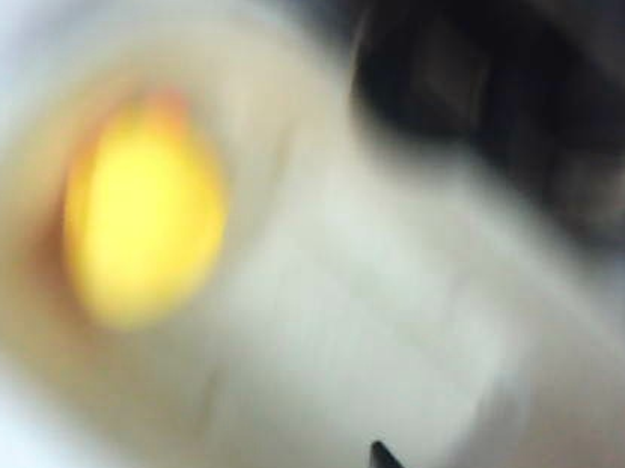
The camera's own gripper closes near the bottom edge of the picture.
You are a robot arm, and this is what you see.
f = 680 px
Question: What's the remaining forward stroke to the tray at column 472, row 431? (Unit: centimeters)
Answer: 8.2 cm.

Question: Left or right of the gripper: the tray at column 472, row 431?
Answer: Right.

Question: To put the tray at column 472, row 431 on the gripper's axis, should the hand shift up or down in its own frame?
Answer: Down.

